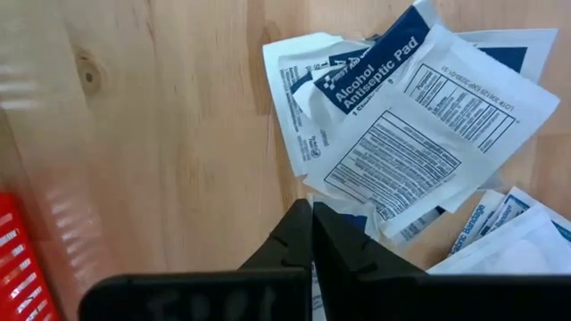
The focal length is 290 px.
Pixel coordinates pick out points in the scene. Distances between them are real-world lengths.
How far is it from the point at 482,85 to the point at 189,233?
5.00 inches

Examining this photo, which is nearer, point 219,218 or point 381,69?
point 381,69

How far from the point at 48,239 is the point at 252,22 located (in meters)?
0.129

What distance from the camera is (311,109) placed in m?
0.107

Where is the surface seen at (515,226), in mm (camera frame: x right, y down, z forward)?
(90, 25, 113)

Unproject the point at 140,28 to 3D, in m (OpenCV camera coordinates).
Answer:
(-0.053, -0.049, 0.103)

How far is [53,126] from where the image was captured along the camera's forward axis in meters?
0.114

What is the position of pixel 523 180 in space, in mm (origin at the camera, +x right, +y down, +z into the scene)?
(96, 7, 117)

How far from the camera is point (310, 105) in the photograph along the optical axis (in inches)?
4.19

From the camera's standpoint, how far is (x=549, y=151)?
0.114 meters

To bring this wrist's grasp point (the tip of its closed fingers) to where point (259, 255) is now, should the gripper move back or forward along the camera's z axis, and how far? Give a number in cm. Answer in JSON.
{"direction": "back", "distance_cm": 4.4}

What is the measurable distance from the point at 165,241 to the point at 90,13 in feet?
0.306

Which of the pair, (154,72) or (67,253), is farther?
(67,253)

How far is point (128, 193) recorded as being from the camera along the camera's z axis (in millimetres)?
121

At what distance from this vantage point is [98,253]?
0.130 metres

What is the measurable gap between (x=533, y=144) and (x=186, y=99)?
13.7 cm

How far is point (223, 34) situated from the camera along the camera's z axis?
0.340 feet

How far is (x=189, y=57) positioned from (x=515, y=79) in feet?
0.378

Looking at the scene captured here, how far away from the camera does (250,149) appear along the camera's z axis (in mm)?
115

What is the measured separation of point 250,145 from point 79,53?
0.072 meters

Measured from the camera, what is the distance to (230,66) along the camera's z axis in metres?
0.107

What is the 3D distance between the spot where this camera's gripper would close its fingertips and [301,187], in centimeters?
1.4

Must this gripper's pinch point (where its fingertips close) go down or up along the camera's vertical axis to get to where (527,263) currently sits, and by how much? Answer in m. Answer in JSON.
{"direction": "down", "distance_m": 0.022}

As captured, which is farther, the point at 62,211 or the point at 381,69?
the point at 62,211

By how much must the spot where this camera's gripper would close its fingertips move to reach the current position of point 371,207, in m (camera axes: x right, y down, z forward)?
(0.024, -0.001, 0.009)
